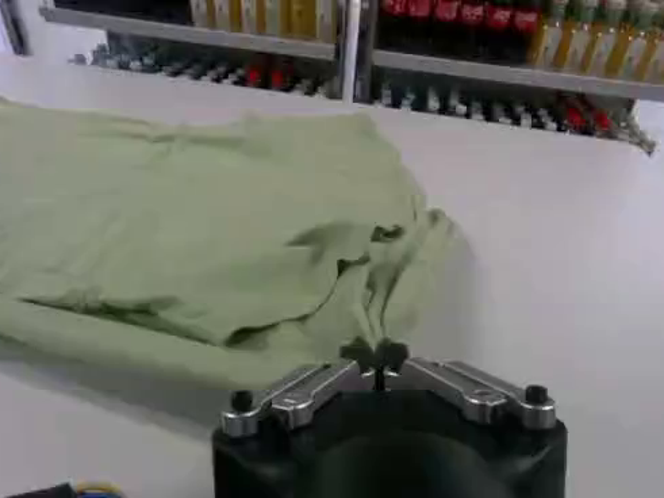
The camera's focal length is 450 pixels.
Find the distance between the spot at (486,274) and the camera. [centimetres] Close to 34.4 centimetres.
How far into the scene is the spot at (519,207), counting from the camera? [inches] It's 17.2 inches away.
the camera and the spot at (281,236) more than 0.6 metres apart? no
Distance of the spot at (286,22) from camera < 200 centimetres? yes
